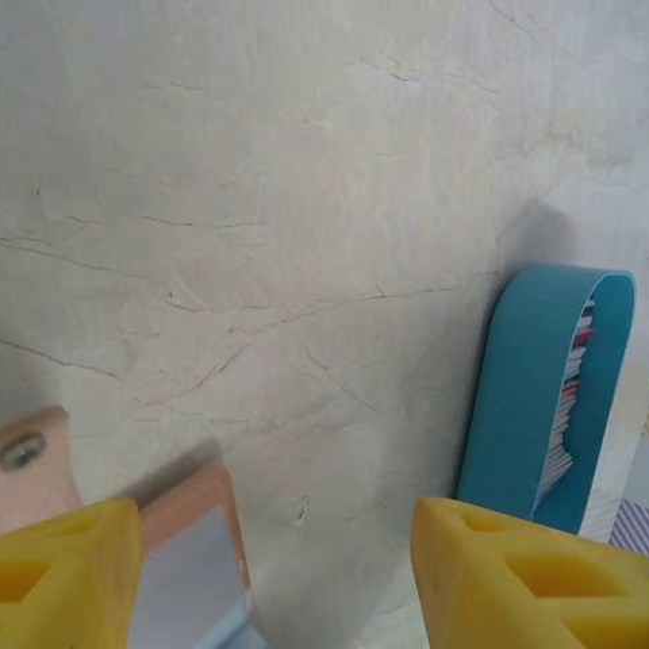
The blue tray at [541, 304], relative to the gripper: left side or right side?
right
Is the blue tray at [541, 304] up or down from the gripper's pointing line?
down
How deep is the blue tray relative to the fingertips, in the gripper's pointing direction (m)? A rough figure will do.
0.16
